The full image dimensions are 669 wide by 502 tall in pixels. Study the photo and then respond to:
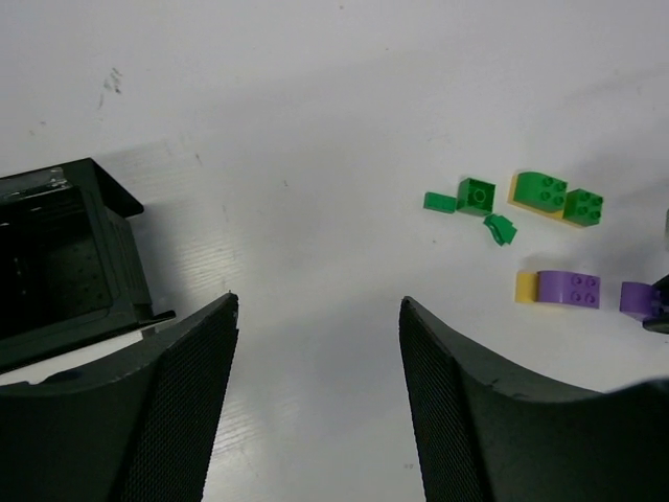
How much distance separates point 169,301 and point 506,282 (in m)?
0.342

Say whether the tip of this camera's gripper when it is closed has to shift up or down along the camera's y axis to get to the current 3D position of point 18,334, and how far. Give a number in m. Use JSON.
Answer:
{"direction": "down", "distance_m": 0.028}

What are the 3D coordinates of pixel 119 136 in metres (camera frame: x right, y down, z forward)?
(-0.198, -0.109, 0.377)

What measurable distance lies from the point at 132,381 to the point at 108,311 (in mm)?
192

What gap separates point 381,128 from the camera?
0.430 meters

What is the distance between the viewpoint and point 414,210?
0.427 metres

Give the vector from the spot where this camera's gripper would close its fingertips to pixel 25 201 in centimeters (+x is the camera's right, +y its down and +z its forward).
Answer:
(-17.7, -4.9, 9.2)

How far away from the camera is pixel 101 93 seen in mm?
378

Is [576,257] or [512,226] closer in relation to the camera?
[512,226]

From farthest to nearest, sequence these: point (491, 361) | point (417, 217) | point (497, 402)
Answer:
1. point (417, 217)
2. point (491, 361)
3. point (497, 402)

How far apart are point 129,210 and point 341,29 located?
0.936 ft

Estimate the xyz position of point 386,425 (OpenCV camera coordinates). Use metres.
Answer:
(0.052, 0.167, 0.397)

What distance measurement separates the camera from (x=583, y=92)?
488 millimetres

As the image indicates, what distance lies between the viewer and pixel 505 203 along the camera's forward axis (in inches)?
17.70

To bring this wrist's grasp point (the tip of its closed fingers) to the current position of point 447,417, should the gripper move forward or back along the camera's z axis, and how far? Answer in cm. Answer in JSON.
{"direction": "back", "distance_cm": 6.3}

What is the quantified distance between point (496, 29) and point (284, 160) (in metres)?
0.299

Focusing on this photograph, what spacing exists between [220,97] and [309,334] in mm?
247

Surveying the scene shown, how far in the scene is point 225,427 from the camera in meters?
0.368

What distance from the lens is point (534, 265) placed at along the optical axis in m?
0.448

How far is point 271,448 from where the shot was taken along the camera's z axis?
14.71 inches

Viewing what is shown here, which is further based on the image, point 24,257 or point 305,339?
point 305,339

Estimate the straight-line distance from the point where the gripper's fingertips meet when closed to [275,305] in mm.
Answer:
246

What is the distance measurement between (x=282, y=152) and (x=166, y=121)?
113 millimetres

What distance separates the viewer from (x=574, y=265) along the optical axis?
458 millimetres

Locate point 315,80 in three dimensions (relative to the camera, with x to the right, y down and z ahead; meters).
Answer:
(-0.019, -0.179, 0.421)

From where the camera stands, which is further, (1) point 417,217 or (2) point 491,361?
(1) point 417,217

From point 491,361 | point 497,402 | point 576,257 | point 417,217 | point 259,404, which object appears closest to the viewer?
point 497,402
